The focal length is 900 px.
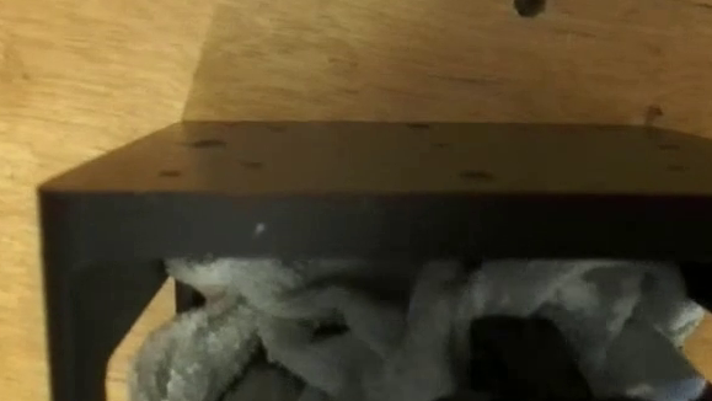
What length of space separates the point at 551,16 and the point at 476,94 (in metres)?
0.030

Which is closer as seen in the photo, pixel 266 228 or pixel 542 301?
pixel 266 228

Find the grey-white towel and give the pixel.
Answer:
[351,348]

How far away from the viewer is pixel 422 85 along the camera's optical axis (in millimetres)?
263

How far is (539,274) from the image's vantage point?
17.2 centimetres

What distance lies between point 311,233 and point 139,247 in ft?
0.081

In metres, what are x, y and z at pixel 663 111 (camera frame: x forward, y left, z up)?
(0.265, -0.089, 0.026)

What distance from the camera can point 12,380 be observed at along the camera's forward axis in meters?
0.274

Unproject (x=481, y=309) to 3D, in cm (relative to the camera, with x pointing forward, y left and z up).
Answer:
(17.0, -2.4, -2.1)

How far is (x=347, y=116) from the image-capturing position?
26.4 centimetres

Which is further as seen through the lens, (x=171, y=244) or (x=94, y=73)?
(x=94, y=73)

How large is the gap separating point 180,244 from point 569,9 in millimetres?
168

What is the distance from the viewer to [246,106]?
0.263m

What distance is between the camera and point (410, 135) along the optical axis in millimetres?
220

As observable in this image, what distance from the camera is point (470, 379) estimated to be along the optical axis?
15.9 centimetres

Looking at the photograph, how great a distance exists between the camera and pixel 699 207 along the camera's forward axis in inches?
5.22

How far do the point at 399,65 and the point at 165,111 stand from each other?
6.9cm

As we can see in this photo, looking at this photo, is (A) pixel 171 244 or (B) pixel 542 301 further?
(B) pixel 542 301
